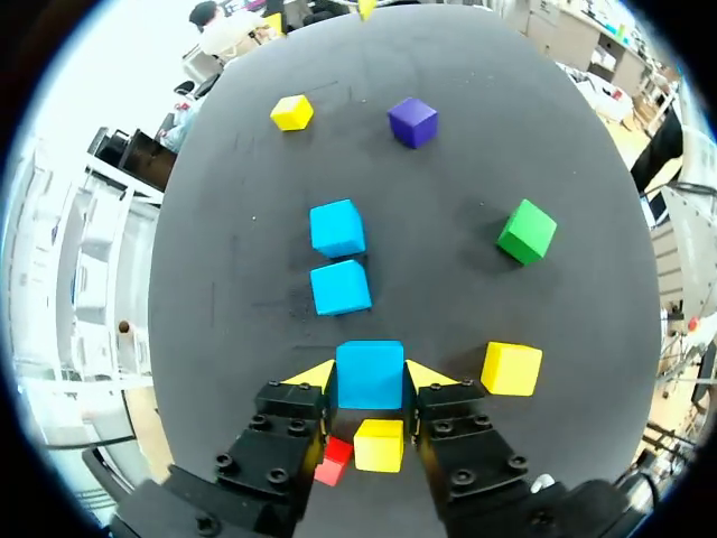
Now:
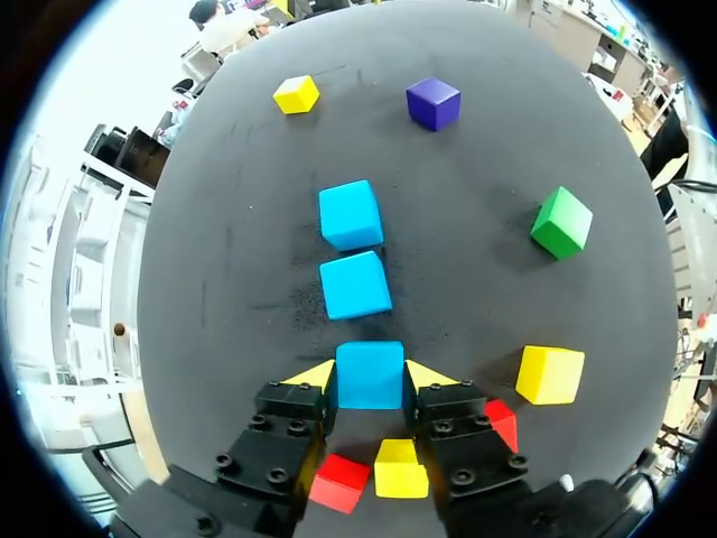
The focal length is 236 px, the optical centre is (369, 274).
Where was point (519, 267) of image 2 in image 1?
[485, 272]
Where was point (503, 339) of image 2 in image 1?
[469, 335]
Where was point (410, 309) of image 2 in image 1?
[387, 308]
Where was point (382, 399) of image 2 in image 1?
moved
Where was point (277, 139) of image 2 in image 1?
[275, 155]
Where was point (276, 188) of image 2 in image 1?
[274, 201]
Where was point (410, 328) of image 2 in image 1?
[387, 324]
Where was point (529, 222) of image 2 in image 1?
[496, 232]
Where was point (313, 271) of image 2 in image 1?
[306, 276]
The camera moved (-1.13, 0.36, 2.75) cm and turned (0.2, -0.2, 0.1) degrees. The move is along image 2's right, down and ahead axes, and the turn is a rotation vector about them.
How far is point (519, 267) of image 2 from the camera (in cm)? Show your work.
Same point in image 1: (485, 272)
Lens distortion: too large to triangulate
Depth by eye ≈ 12.9 cm
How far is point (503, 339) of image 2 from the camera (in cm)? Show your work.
Same point in image 1: (469, 335)
Lens distortion: too large to triangulate
Depth by eye ≈ 12.4 cm
